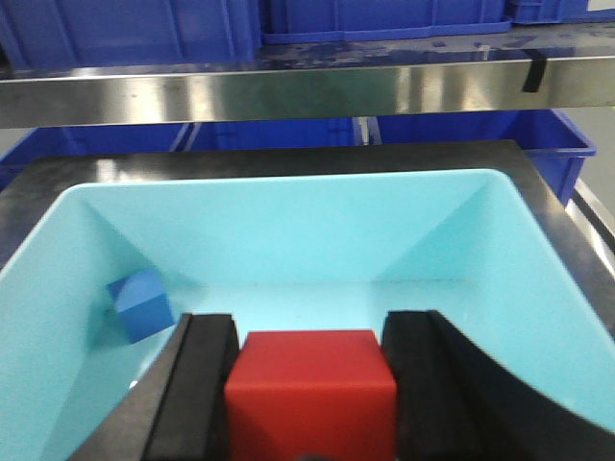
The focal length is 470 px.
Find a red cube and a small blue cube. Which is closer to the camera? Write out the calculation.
Red cube: pixel (308, 393), depth ≈ 9.2 cm
Small blue cube: pixel (139, 295), depth ≈ 34.7 cm
Compare the depths: 9.2 < 34.7
Closer: red cube
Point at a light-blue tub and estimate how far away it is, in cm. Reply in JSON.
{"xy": [312, 252], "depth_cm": 38.2}
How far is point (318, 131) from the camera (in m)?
1.346
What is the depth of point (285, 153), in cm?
59.6
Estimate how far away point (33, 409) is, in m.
0.286
